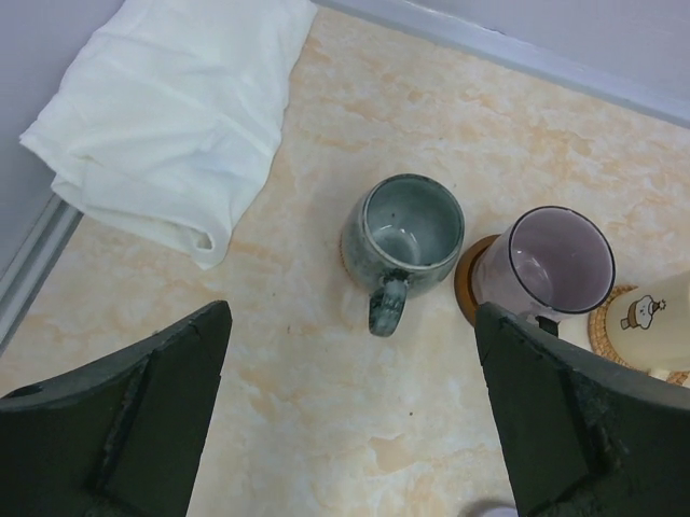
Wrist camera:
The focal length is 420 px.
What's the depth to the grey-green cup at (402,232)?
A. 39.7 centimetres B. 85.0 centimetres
A.
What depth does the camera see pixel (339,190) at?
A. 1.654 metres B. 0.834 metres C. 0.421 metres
C.
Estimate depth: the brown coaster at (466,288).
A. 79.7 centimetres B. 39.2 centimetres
B.
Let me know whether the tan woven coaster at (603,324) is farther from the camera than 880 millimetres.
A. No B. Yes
A.
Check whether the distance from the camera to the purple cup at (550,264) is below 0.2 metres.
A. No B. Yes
A.
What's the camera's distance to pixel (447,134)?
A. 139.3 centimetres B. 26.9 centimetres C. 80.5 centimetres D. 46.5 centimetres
D.
